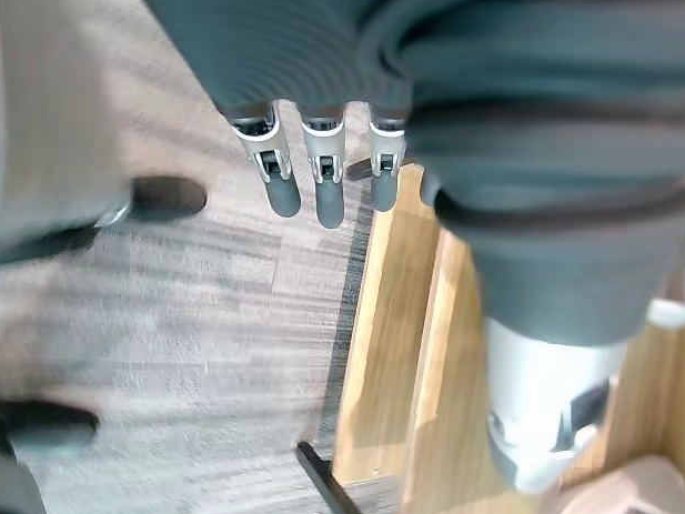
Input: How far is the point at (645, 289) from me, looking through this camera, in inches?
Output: It's about 2.0 in away.
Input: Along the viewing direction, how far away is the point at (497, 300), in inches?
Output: The point at (497, 300) sits about 2.5 in away.
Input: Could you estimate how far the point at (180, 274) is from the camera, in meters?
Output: It's about 0.505 m away.
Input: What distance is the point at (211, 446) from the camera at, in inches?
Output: About 21.0 in.
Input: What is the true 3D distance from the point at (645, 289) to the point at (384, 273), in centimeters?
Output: Roughly 49.8 cm in a straight line.
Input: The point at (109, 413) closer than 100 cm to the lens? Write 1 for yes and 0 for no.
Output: 1
